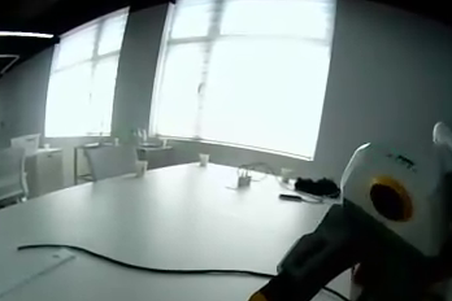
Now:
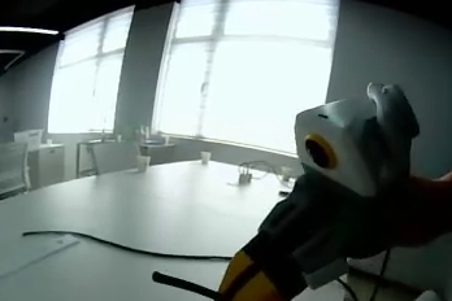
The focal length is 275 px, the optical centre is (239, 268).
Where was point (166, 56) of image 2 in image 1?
[162, 57]
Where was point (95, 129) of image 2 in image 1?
[92, 132]
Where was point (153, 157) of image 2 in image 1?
[151, 161]
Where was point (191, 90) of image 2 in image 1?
[188, 91]
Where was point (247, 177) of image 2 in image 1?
[246, 179]
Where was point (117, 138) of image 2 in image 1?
[114, 141]
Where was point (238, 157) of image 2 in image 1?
[237, 159]
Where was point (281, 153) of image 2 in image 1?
[279, 154]
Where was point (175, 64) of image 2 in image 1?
[172, 65]
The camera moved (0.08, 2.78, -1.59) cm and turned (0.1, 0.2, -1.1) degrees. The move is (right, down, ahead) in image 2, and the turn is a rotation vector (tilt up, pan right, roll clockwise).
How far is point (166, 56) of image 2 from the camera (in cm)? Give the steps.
Same point in image 1: (162, 57)
Lens distortion: too large to triangulate
Depth ≈ 237.7 cm
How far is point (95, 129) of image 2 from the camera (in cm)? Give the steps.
Same point in image 1: (92, 132)
Lens distortion: too large to triangulate
Depth ≈ 307.3 cm
